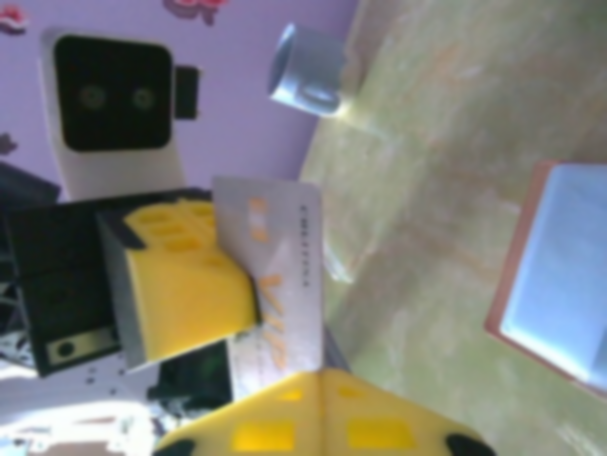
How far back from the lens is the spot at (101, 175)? Depth: 161 mm.
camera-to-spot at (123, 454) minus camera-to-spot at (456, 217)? by 974 mm
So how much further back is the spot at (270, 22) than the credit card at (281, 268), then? Roughly 509 mm farther from the camera.
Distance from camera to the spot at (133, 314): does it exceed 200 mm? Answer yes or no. No
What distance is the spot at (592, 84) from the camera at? 215 mm.
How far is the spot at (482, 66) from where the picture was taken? Somewhere near 298 mm.
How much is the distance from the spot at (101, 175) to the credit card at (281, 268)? I'd say 101 mm.
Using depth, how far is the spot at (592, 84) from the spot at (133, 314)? Best guess: 248 mm.
